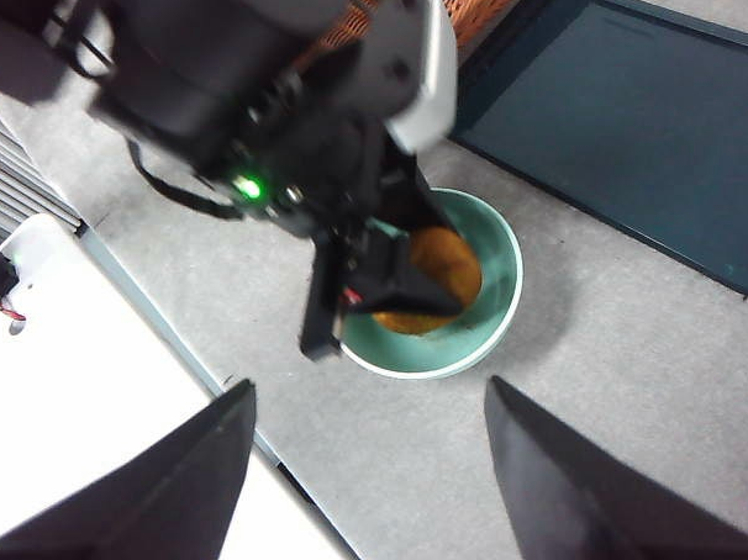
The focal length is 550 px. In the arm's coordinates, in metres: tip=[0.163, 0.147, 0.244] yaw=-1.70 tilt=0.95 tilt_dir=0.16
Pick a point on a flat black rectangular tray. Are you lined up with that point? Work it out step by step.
Flat black rectangular tray: pixel (630, 102)
Where the gripper would land if it went straight down: (513, 509)
Error right in the image ≈ 0.111 m
Error up in the image ≈ 0.253 m
Image right, in the arm's axes = (cos(yaw), sin(yaw)) = (cos(-1.70), sin(-1.70)) = (-0.129, -0.992)
Image up, in the arm's axes = (-sin(yaw), cos(yaw)) = (0.992, -0.129)
Move = error right × image right + error up × image up = 0.111 × (-0.129, -0.992) + 0.253 × (0.992, -0.129) = (0.237, -0.143) m
New position = tip + move = (0.163, 0.147) + (0.237, -0.143) = (0.400, 0.004) m
Length of the move = √(0.237² + (-0.143)²) = 0.277 m
Lined up (within 0.02 m)? 0.277 ≥ 0.02, so no
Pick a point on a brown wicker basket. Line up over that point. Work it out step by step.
Brown wicker basket: pixel (489, 0)
Where the gripper would land if it went straight down: (513, 509)
Error right in the image ≈ 0.031 m (measured parallel to the ground, though from here the point appears left of the landing spot)
Error up in the image ≈ 0.346 m
Image right, in the arm's axes = (cos(yaw), sin(yaw)) = (cos(-1.70), sin(-1.70)) = (-0.129, -0.992)
Image up, in the arm's axes = (-sin(yaw), cos(yaw)) = (0.992, -0.129)
Move = error right × image right + error up × image up = 0.031 × (-0.129, -0.992) + 0.346 × (0.992, -0.129) = (0.339, -0.075) m
New position = tip + move = (0.163, 0.147) + (0.339, -0.075) = (0.502, 0.072) m
Length of the move = √(0.339² + (-0.075)²) = 0.347 m
Already lined up (within 0.02 m)? 0.347 ≥ 0.02, so no
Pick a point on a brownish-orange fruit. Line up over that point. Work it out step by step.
Brownish-orange fruit: pixel (442, 268)
Where the gripper would land if it went straight down: (513, 509)
Error right in the image ≈ -0.012 m
Error up in the image ≈ 0.110 m
Image right, in the arm's axes = (cos(yaw), sin(yaw)) = (cos(-1.70), sin(-1.70)) = (-0.129, -0.992)
Image up, in the arm's axes = (-sin(yaw), cos(yaw)) = (0.992, -0.129)
Move = error right × image right + error up × image up = -0.012 × (-0.129, -0.992) + 0.110 × (0.992, -0.129) = (0.111, -0.002) m
New position = tip + move = (0.163, 0.147) + (0.111, -0.002) = (0.274, 0.145) m
Length of the move = √(0.111² + (-0.002)²) = 0.111 m
Already lined up (within 0.02 m)? 0.111 ≥ 0.02, so no
